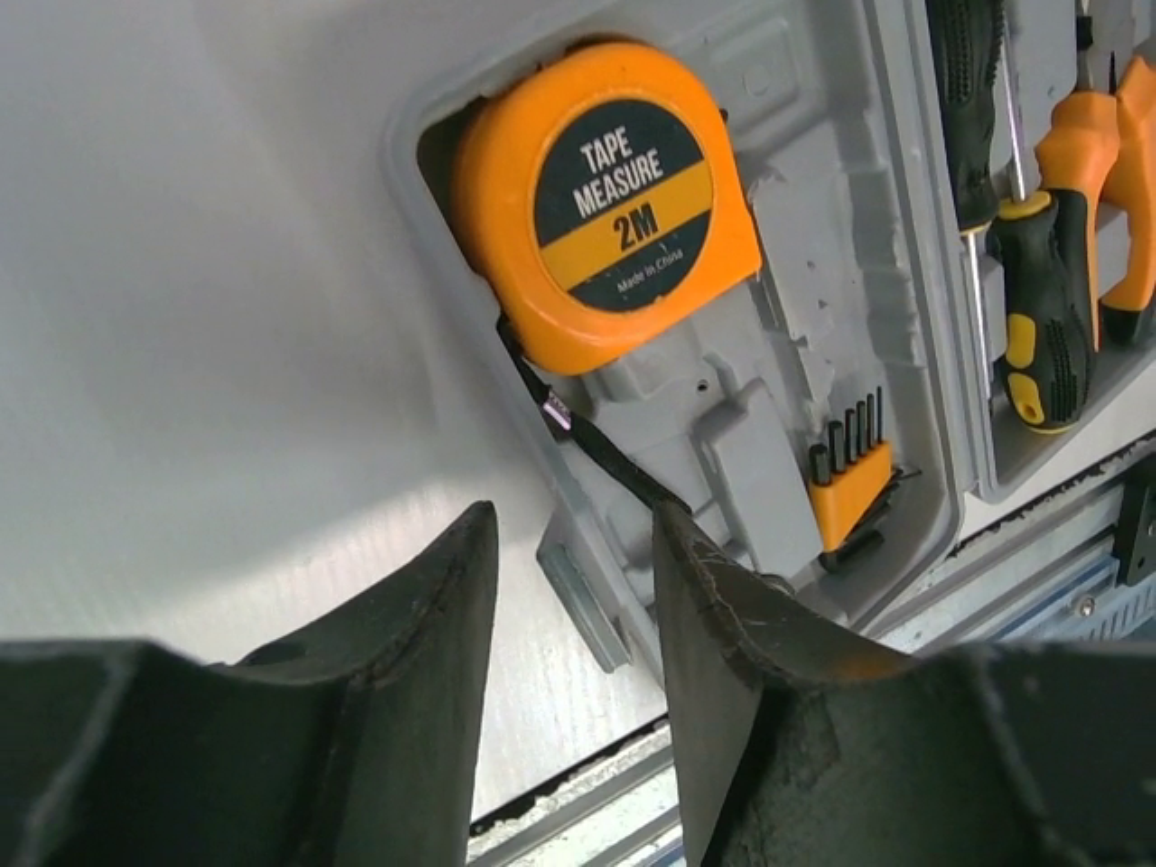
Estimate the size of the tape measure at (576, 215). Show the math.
Real size ≈ 5.9 cm
Endpoints: (482, 273), (725, 125)
Apparent size = sqrt((725 - 482)^2 + (273 - 125)^2) = 285 px
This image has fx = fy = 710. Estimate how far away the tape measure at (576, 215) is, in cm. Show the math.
Distance from the camera = focal length * real size / apparent size = 710 * 5.9 / 285 = 14.7 cm
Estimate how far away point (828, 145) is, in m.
0.179
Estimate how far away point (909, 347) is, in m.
0.208
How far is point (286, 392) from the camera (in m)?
0.141
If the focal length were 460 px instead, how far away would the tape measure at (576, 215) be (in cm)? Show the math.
Distance from the camera = focal length * real size / apparent size = 460 * 5.9 / 285 = 9.5 cm
